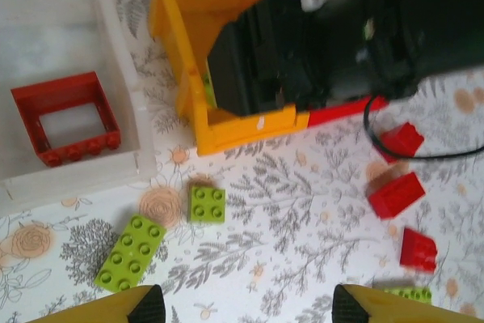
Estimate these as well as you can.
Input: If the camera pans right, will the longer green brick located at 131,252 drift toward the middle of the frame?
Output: no
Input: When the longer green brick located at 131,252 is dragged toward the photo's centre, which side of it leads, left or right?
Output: right
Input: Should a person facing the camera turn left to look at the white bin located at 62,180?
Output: no
